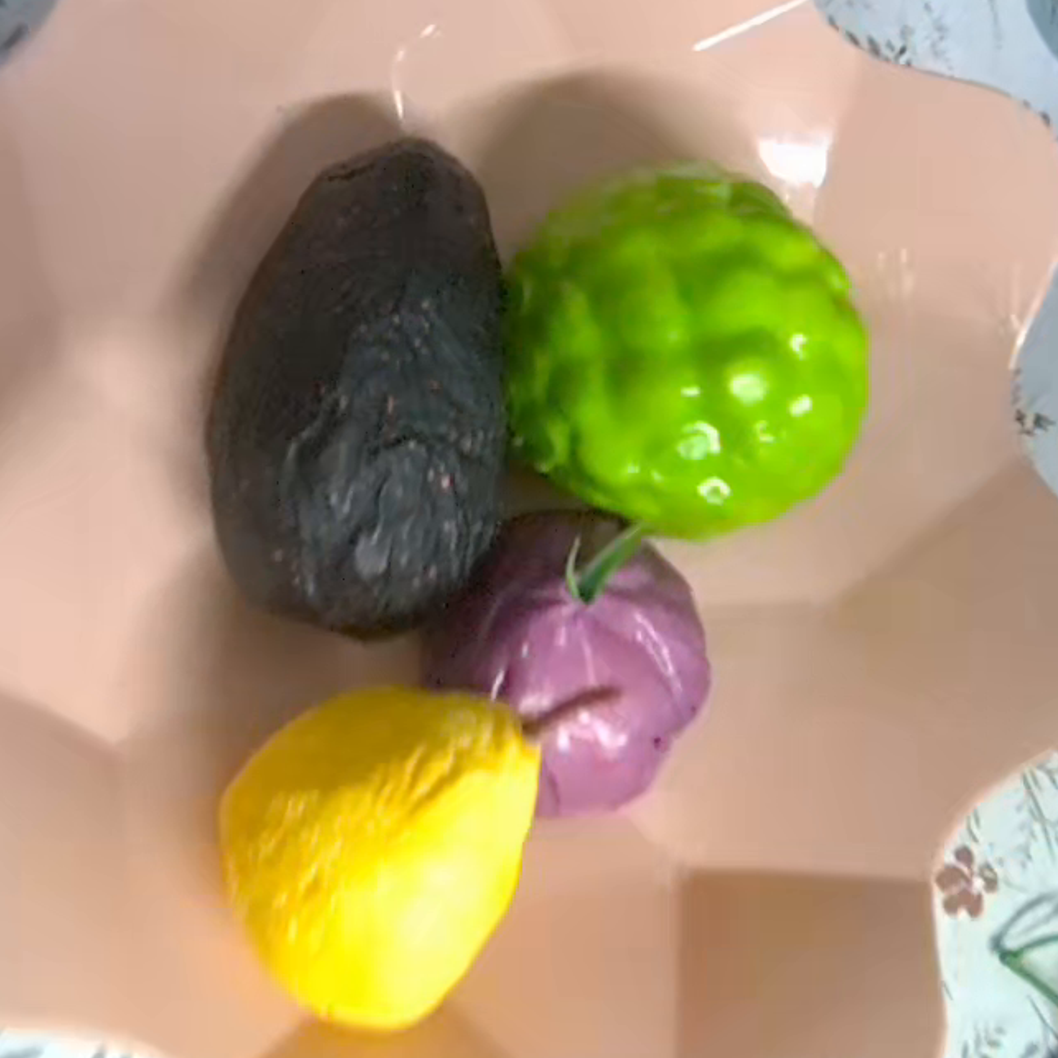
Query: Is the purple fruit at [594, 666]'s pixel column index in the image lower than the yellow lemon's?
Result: No.
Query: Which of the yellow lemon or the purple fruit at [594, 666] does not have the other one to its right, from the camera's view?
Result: The purple fruit.
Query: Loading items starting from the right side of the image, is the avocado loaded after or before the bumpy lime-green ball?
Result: After.
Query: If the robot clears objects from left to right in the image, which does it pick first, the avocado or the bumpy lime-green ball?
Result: The avocado.
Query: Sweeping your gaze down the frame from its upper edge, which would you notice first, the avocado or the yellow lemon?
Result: The avocado.
